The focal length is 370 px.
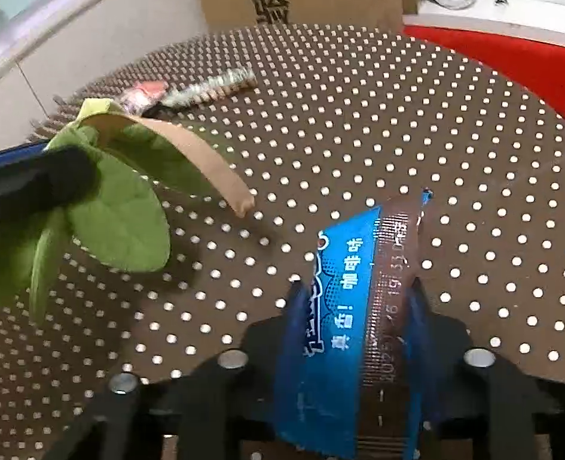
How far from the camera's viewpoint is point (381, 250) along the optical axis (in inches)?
4.35

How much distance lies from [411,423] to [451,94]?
0.19 meters

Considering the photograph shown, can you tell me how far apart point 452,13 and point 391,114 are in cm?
104.0

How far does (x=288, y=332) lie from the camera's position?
90mm

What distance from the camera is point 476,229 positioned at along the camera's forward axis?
14.2cm

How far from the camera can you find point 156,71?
1.097 feet

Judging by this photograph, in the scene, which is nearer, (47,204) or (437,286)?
(47,204)

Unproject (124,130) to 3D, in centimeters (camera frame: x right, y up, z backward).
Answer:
(-6.3, 3.7, -13.2)

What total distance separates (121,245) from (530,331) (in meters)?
0.15

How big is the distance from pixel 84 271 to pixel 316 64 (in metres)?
0.21

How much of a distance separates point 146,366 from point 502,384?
13.9 centimetres

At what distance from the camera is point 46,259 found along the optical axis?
107mm

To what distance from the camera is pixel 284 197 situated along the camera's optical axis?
0.603 feet

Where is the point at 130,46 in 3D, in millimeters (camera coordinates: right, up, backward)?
(-382, 413, -744)

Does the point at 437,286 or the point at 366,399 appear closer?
the point at 366,399

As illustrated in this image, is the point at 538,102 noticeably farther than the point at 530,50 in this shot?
No

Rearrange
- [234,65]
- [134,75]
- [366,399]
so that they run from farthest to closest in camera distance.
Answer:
[134,75] → [234,65] → [366,399]

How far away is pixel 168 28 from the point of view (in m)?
0.81

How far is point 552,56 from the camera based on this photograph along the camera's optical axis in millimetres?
778

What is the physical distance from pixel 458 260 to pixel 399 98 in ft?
0.39

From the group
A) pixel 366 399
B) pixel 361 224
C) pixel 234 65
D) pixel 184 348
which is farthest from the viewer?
pixel 234 65

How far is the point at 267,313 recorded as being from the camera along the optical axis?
148 millimetres

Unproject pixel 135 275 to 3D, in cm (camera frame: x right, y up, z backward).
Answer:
(-7.7, -2.4, -17.9)
